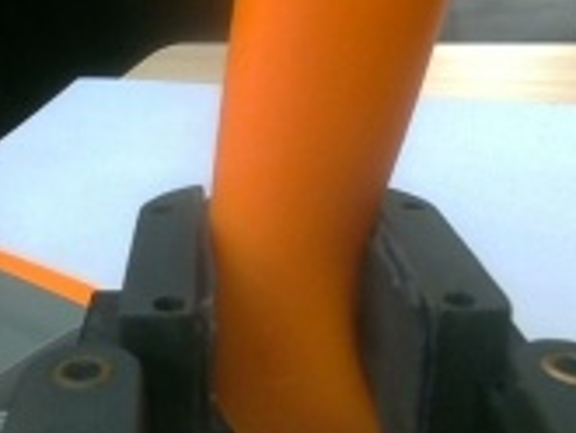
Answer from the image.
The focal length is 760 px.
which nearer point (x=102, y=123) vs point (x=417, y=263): point (x=417, y=263)
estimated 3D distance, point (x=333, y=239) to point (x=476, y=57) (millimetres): 449
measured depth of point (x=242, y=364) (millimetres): 89
